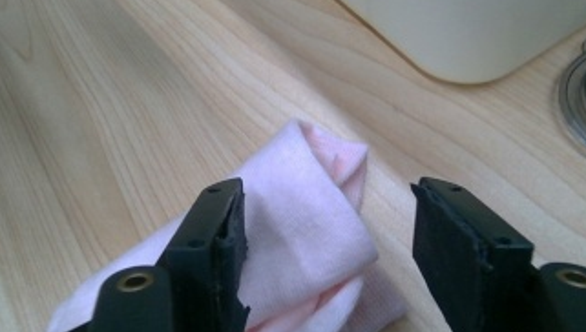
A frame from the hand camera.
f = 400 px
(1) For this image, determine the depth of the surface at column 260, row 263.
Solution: The depth of the surface at column 260, row 263 is 0.103 meters.
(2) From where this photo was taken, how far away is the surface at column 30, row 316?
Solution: The camera depth at the surface at column 30, row 316 is 0.127 meters.
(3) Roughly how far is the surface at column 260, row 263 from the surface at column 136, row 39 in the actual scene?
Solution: A string stretched from the surface at column 260, row 263 to the surface at column 136, row 39 would measure 0.140 meters.
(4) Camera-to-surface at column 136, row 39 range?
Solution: The z-distance from the camera to the surface at column 136, row 39 is 0.192 meters.
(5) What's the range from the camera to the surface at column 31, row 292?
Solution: Measured from the camera, the surface at column 31, row 292 is 0.131 meters away.
